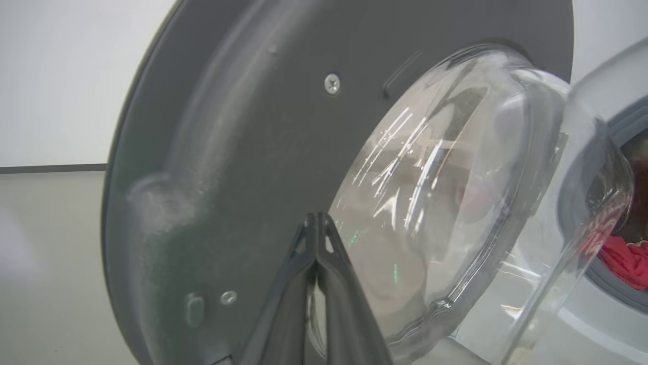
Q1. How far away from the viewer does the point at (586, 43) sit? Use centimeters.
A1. 27.6

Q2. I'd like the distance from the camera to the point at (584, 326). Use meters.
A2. 0.390

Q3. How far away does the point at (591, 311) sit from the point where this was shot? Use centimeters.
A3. 38.2

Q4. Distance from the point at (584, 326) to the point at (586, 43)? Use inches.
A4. 17.3

